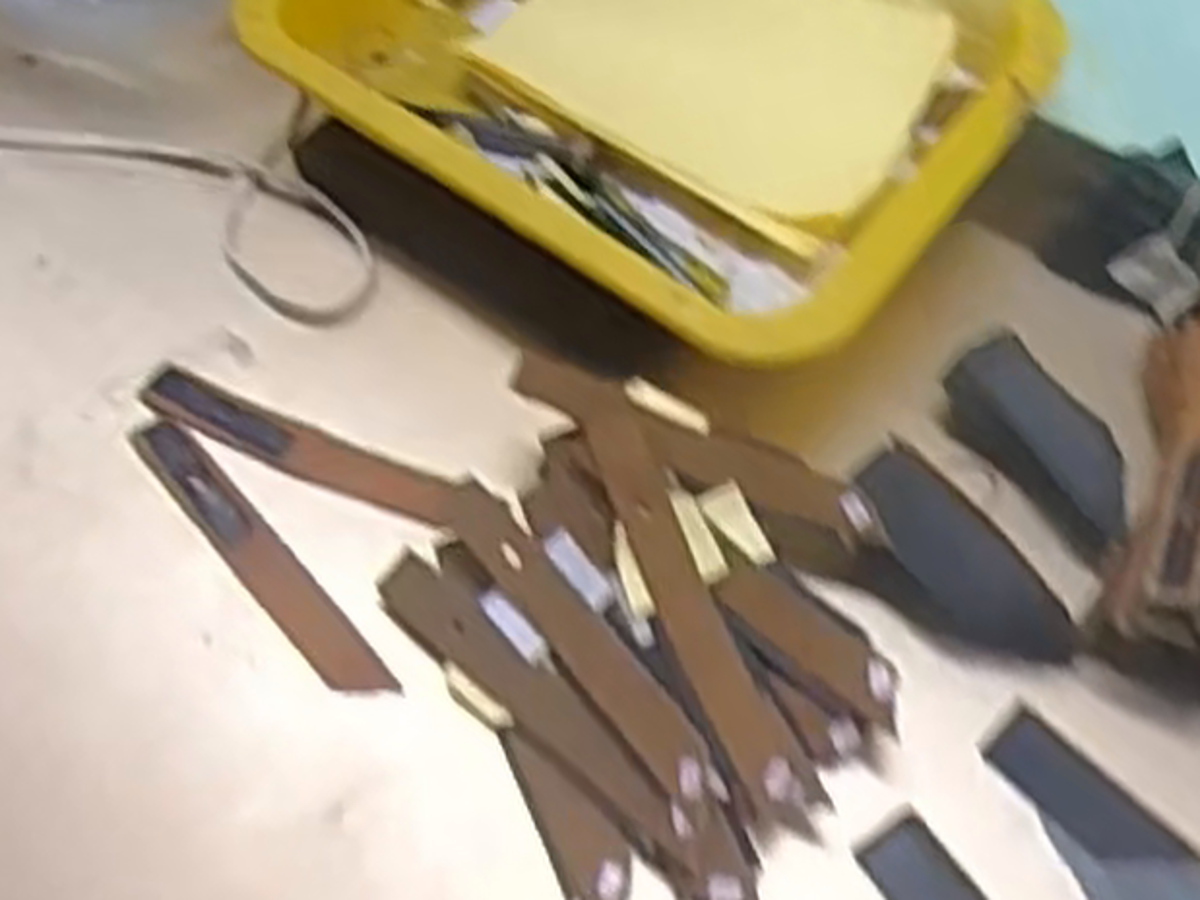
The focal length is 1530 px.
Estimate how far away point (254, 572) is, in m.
0.465
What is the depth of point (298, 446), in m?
0.491
